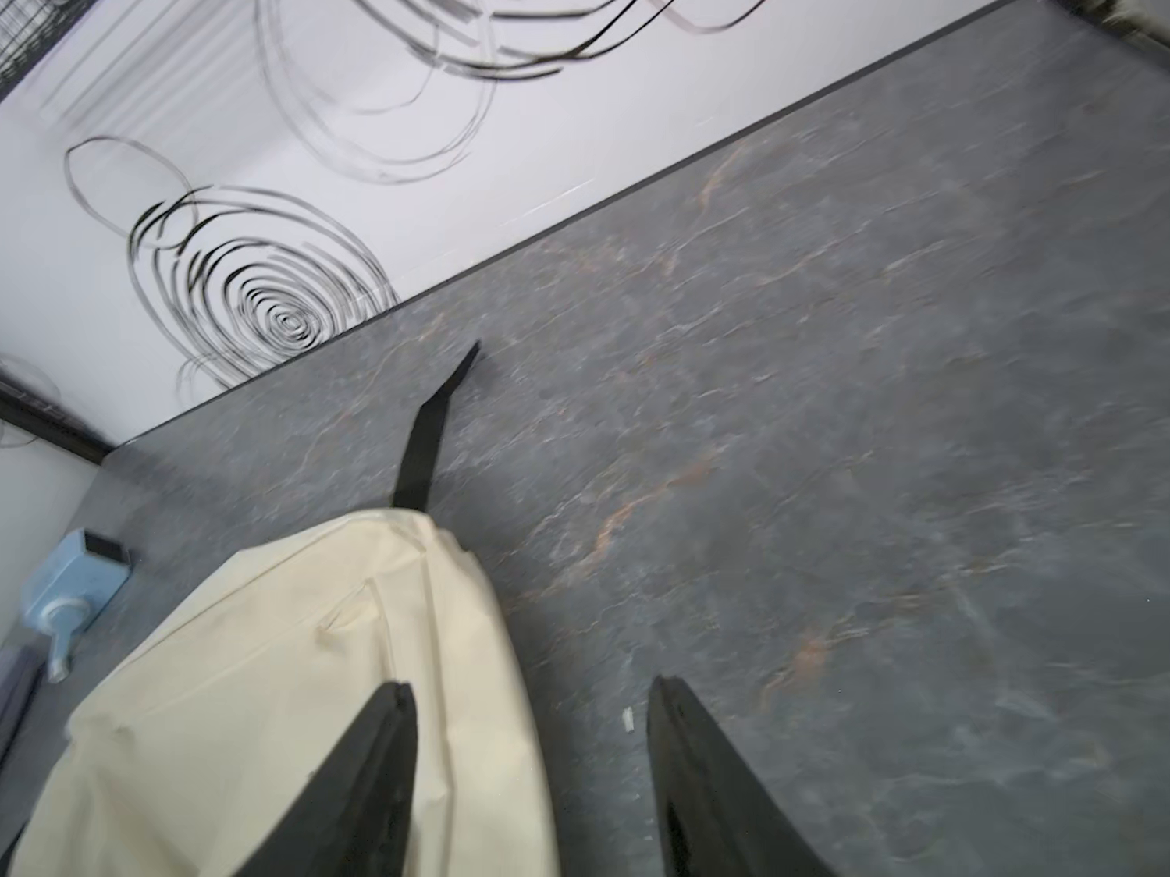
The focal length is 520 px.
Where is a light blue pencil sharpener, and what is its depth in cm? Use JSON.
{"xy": [79, 579], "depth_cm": 52.4}
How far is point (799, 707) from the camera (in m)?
0.22
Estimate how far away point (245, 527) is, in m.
0.49
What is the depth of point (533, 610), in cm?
29.9
